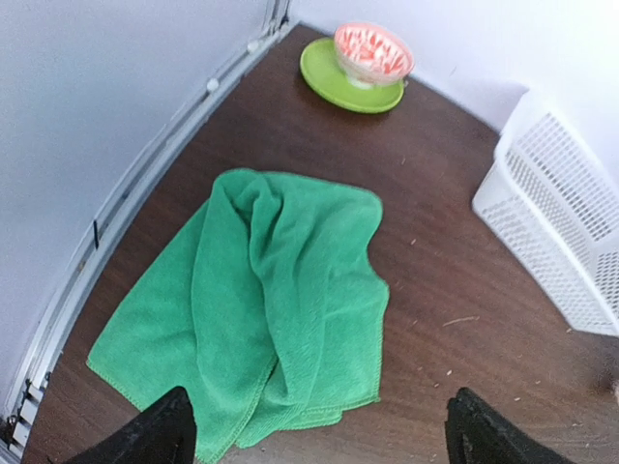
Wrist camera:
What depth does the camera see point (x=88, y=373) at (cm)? 22.9 cm from the camera.
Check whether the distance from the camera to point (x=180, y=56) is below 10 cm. Nope
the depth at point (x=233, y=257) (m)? 0.279 m, roughly.
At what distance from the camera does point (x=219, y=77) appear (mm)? Estimated at 413 mm.
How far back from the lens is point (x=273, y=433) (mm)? 255 mm.
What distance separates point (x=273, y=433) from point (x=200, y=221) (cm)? Around 20.7 cm.
